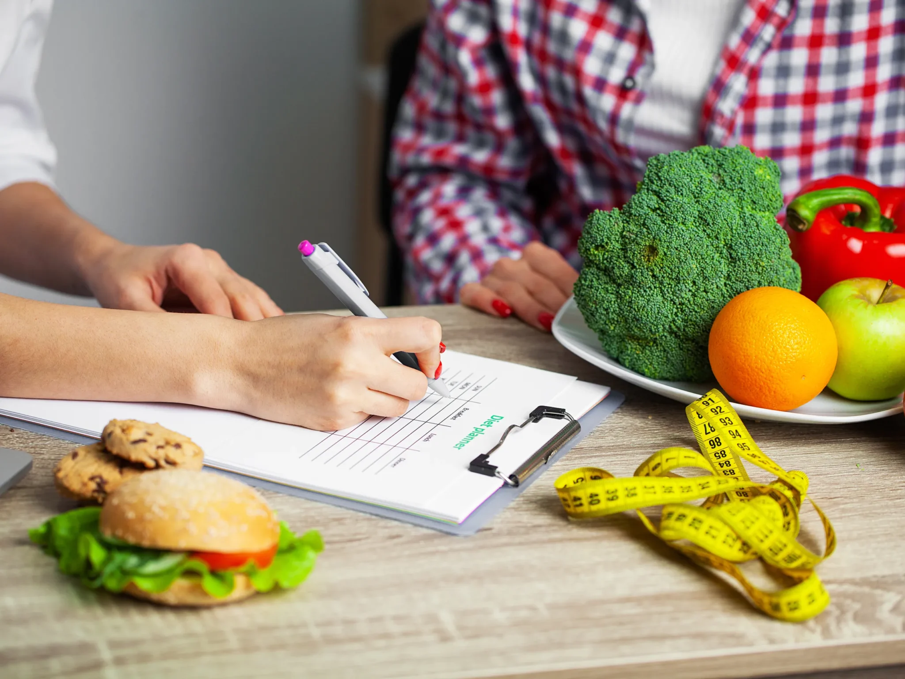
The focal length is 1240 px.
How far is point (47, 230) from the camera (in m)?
1.06
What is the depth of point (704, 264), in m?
0.85
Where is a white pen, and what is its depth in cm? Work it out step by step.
Location: (355, 295)
Endpoints: (304, 241), (447, 397)
Apparent span = √((447 - 304)² + (397 - 241)²) = 212 px
Real span ≈ 14.1 cm
Depth = focal length · real span / apparent span = 1240 · 14.1 / 212 = 82.5 cm
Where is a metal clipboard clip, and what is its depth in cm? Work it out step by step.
Location: (538, 455)
Endpoints: (485, 475), (574, 417)
Apparent span = √((574 - 485)² + (475 - 417)²) = 106 px
Real span ≈ 6.5 cm
Depth = focal length · real span / apparent span = 1240 · 6.5 / 106 = 76.0 cm
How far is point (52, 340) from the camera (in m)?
0.81
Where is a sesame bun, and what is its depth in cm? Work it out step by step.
Location: (189, 514)
Endpoints: (104, 505), (278, 523)
Apparent span = √((278 - 104)² + (523 - 505)²) = 175 px
Real span ≈ 8.9 cm
Depth = focal length · real span / apparent span = 1240 · 8.9 / 175 = 63.1 cm
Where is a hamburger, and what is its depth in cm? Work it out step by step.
Location: (181, 540)
Endpoints: (29, 532), (322, 546)
Apparent span = √((322 - 29)² + (546 - 532)²) = 293 px
Real span ≈ 15.0 cm
Depth = focal length · real span / apparent span = 1240 · 15.0 / 293 = 63.5 cm
